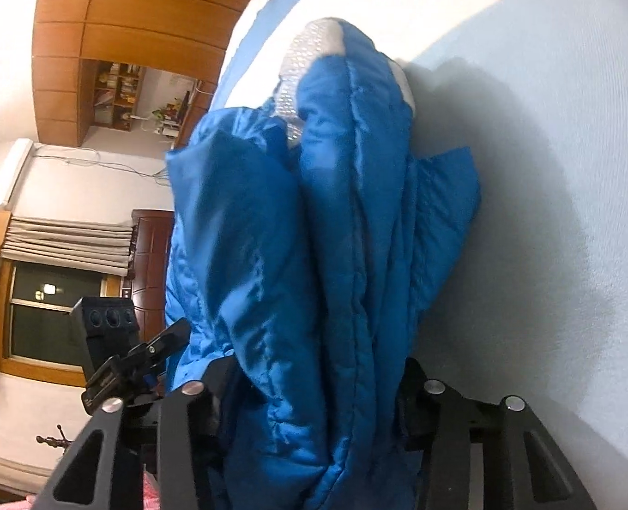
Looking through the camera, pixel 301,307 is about 76 mm away.
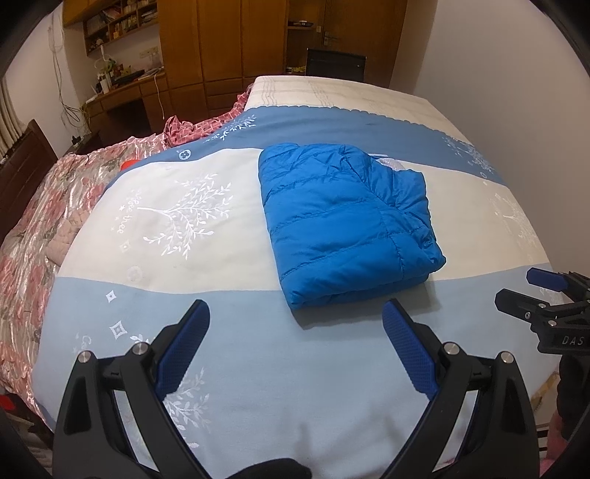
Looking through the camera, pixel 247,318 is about 249 mm away.
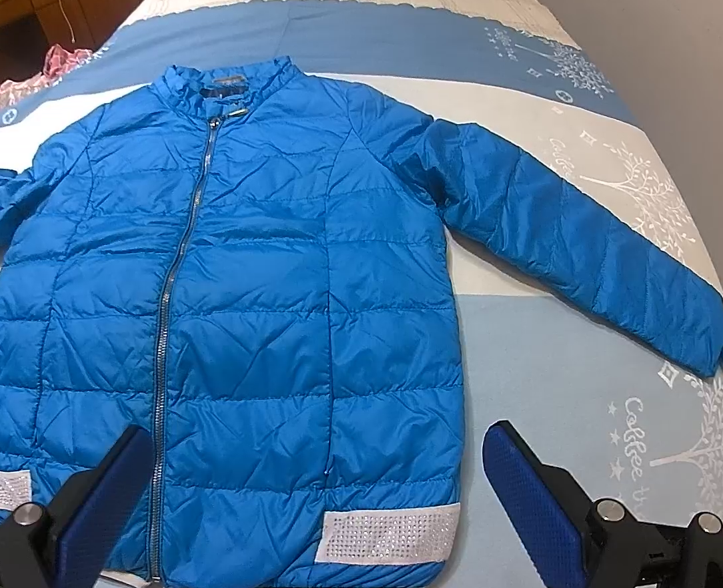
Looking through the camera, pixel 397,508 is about 245 mm away.
